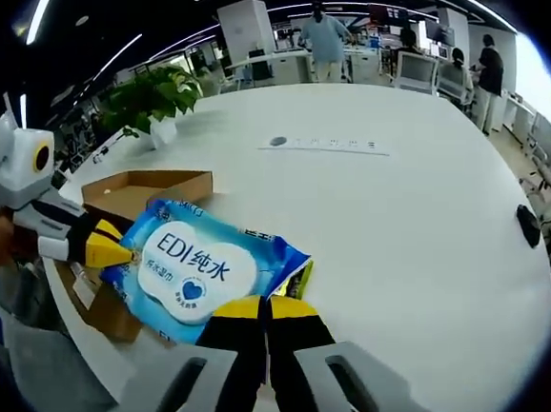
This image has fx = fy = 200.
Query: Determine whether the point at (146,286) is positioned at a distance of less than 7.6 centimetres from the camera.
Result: no
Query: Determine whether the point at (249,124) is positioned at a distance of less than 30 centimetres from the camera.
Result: no
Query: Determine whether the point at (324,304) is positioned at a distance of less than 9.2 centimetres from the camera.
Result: no
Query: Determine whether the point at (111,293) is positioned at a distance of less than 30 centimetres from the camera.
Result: yes
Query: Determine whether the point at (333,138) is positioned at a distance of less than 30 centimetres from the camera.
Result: no
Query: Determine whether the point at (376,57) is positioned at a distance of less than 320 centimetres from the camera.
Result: yes
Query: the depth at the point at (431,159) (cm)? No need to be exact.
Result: around 32 centimetres
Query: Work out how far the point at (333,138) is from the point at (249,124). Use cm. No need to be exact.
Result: around 27 centimetres
